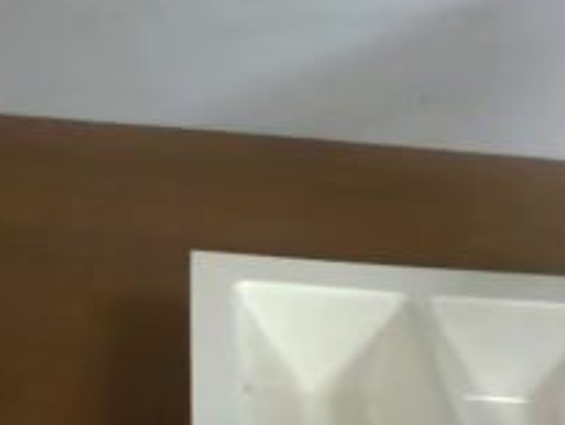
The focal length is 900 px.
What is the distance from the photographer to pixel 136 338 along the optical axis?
1.317 ft

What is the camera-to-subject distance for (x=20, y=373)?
1.204ft

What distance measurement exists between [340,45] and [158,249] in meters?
0.212

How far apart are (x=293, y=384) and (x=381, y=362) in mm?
38

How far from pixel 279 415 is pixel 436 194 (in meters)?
0.249

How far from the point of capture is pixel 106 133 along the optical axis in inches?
23.64

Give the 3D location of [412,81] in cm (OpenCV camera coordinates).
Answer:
(8.2, -8.5, 62.5)

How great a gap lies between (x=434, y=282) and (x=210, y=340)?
0.108m

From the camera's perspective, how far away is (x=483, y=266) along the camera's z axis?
0.505 m

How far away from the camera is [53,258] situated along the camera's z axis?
1.485 feet

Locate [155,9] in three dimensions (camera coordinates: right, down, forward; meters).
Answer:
(-0.084, -0.131, 0.592)

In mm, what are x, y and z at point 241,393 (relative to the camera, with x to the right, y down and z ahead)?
(-14, 60, 293)

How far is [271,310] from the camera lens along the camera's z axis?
36.2 centimetres

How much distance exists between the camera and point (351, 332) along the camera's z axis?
1.220 feet

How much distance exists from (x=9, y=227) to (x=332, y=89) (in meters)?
0.249

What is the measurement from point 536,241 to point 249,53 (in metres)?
0.217

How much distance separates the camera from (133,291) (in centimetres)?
43.6

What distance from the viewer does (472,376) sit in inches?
15.21
